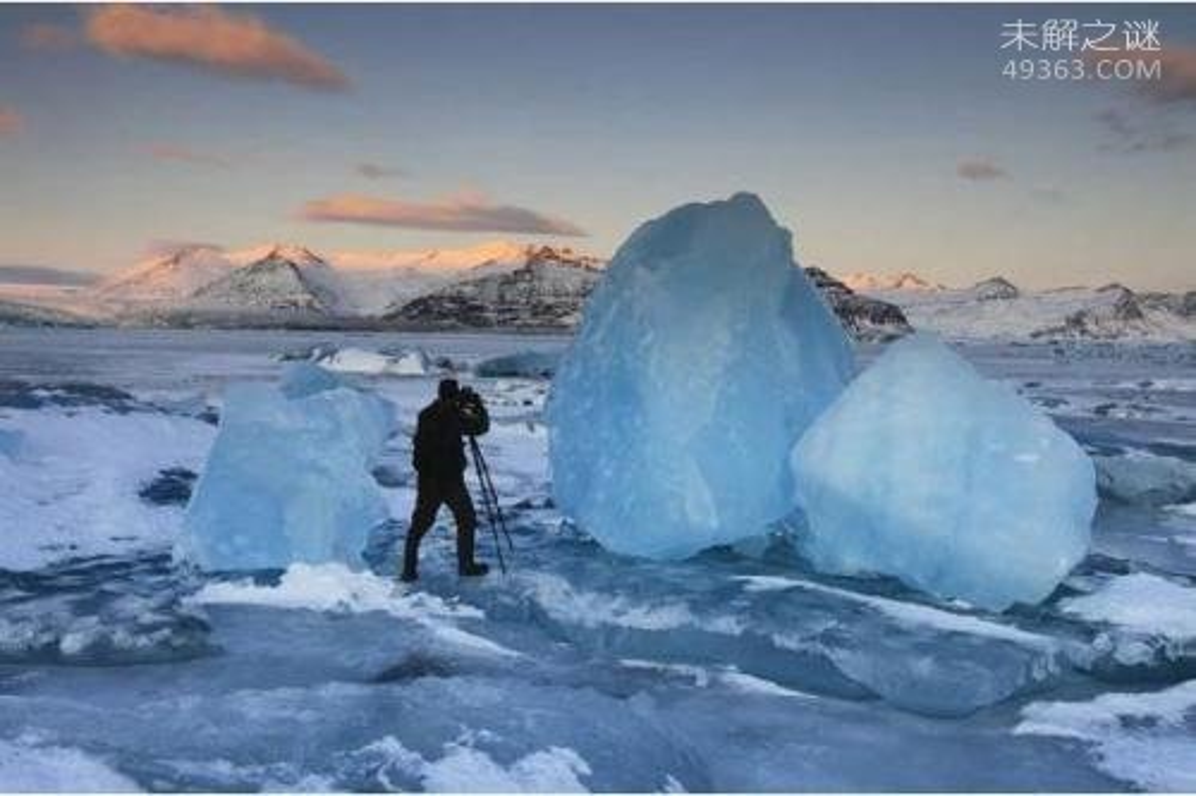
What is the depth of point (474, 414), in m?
9.45
